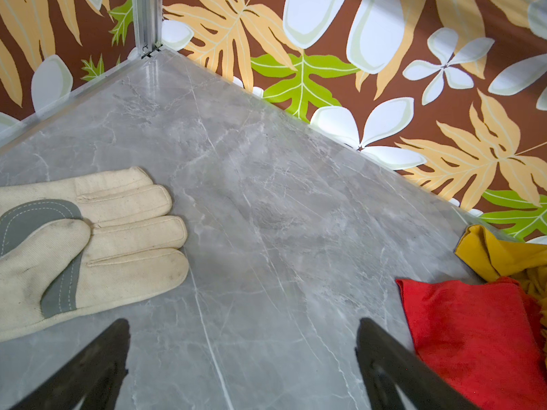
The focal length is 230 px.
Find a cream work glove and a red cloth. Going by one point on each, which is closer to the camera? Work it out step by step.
Cream work glove: at (35, 255), depth ~ 19.2 cm
Red cloth: at (475, 325), depth ~ 26.7 cm
Compare the depths: 19.2 < 26.7
Closer to the camera: cream work glove
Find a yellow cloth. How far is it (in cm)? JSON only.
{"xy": [500, 254], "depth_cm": 38.4}
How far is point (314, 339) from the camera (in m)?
0.243
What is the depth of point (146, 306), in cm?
21.5
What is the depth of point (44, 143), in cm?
26.9
